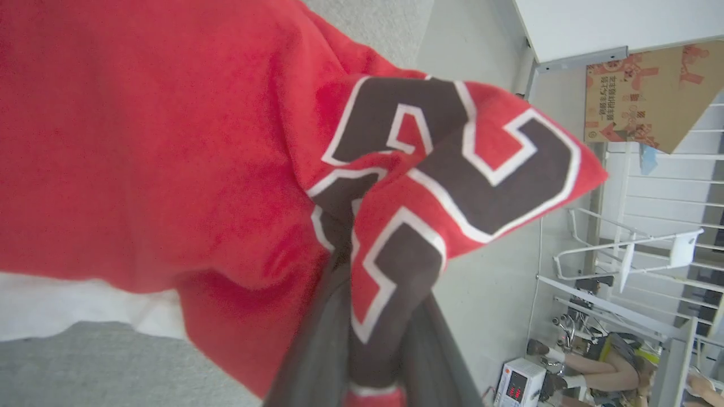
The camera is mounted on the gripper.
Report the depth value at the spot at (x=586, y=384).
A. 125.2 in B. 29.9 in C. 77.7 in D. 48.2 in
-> C.
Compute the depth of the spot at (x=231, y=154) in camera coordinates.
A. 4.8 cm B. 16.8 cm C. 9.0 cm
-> C.
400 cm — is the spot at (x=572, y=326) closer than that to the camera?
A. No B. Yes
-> B.
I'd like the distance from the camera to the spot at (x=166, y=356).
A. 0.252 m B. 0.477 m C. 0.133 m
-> C.
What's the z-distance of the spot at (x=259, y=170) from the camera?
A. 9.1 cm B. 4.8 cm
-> A.
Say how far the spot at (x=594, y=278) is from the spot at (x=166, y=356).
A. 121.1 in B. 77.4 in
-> A.
